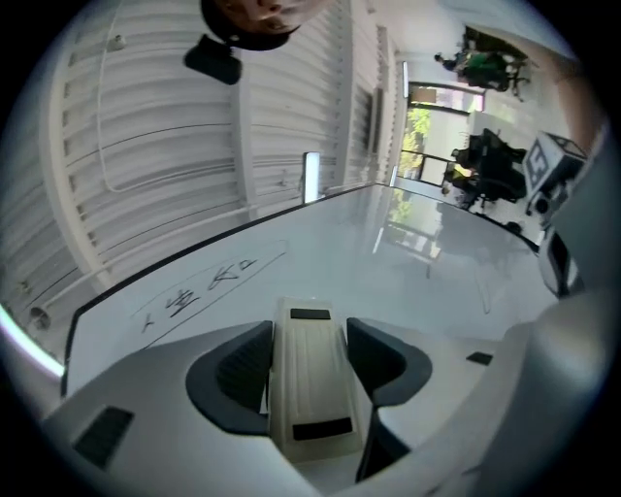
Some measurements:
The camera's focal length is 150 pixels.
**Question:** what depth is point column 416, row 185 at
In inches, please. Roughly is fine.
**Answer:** 161 inches

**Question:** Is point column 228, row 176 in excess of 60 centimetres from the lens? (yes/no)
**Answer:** yes

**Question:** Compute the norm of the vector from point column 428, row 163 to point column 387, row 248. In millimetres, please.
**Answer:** 5599 millimetres

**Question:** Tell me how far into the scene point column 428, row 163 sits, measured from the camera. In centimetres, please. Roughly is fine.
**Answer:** 353 centimetres

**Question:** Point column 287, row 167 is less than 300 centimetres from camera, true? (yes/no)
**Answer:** yes

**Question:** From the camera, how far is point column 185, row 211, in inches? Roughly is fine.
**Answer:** 40 inches

